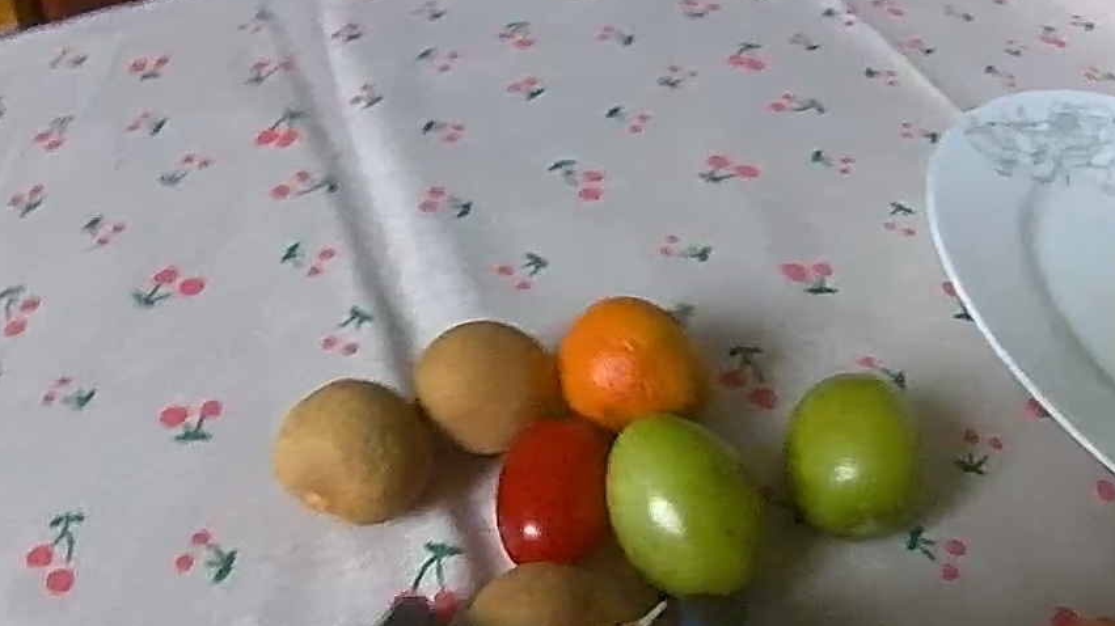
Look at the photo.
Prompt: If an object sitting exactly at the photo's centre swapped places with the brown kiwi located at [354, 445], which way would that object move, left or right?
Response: left

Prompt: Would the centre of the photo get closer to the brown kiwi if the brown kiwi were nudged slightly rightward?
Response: yes

